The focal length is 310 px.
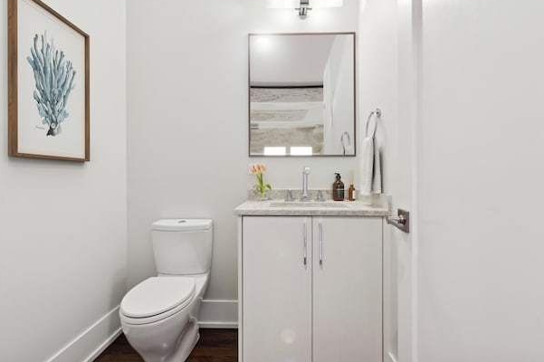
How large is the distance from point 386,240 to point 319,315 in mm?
524

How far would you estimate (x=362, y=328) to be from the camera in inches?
63.5

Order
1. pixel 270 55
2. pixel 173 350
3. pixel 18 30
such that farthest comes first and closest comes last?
pixel 270 55
pixel 173 350
pixel 18 30

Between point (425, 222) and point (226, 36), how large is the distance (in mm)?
1958

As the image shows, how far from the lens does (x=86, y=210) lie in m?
1.81

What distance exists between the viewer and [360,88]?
215 centimetres

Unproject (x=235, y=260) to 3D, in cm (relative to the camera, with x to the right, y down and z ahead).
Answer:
(-26, 57, 223)

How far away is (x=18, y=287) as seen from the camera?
4.45 feet

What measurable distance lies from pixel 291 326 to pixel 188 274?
0.78 metres

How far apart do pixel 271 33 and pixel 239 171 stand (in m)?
1.01

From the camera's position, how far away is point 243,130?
2.23 meters

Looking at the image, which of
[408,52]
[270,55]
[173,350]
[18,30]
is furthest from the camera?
[270,55]

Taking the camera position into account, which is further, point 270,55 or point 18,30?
point 270,55

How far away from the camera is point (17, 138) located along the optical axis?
133 cm

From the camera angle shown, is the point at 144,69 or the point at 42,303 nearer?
the point at 42,303

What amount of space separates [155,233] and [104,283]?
42cm

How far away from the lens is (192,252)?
2.04 m

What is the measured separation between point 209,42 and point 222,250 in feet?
4.90

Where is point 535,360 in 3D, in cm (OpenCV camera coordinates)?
(40, 27, 47)

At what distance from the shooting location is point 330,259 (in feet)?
5.32

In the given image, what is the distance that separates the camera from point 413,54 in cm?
84

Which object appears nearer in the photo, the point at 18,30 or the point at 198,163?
the point at 18,30

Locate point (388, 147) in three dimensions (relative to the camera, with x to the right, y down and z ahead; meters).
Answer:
(0.62, -0.18, 1.63)
